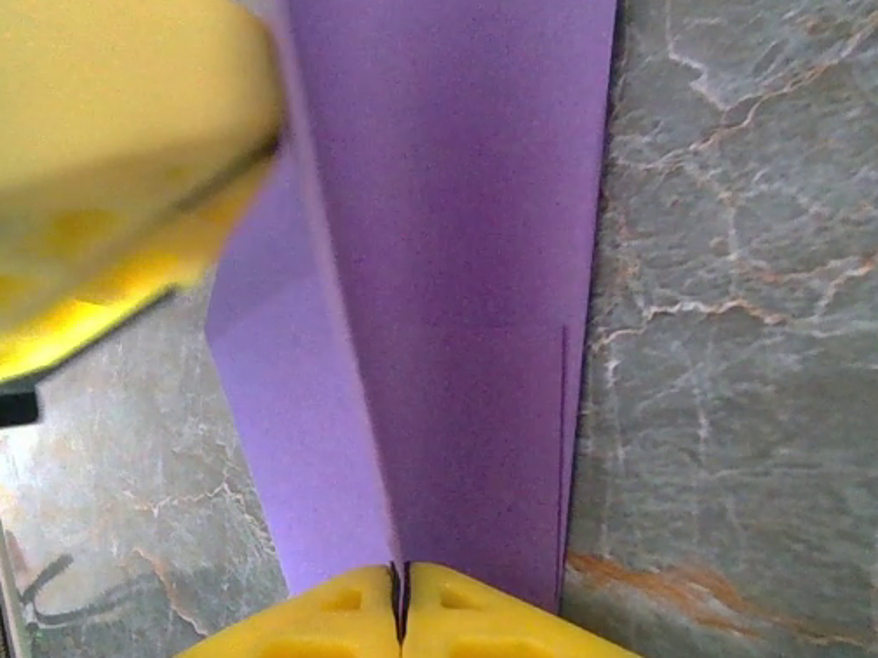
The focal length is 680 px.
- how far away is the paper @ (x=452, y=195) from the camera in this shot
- about 11 centimeters
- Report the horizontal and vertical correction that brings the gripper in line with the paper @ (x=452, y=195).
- 1 centimeter right / 5 centimeters up
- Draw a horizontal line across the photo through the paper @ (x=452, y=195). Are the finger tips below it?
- yes
